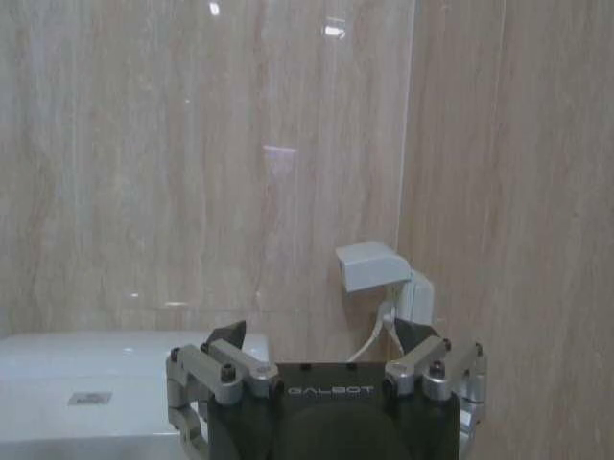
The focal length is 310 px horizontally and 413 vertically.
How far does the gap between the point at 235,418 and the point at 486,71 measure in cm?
45.7

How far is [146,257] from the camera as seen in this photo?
0.573 metres

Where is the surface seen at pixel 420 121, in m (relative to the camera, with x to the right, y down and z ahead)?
(0.208, -0.158, 0.575)

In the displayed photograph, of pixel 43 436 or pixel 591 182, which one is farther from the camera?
pixel 43 436

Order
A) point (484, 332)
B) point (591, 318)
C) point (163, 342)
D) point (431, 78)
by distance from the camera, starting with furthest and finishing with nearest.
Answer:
point (431, 78), point (163, 342), point (484, 332), point (591, 318)

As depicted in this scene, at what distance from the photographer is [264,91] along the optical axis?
0.574 m

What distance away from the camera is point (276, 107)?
1.906 ft

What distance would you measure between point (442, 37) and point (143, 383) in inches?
23.50

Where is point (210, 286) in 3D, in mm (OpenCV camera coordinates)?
(-187, 73, 593)

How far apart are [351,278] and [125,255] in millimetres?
412

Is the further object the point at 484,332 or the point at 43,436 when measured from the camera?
the point at 484,332

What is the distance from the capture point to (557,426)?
301 mm

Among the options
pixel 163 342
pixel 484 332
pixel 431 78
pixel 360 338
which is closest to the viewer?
pixel 484 332

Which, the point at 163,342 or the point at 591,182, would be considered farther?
the point at 163,342

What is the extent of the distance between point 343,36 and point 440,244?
0.341m

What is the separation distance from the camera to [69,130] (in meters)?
0.538

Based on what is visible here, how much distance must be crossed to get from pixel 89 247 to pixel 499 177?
0.661 meters

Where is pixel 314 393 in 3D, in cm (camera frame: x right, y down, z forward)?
(0.2, 5.1, 13.2)

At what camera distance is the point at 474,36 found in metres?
0.445

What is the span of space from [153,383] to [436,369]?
35.8 centimetres

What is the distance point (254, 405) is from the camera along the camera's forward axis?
0.126 meters

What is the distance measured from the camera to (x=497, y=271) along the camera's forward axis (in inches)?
15.14

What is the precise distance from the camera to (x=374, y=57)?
0.604 meters
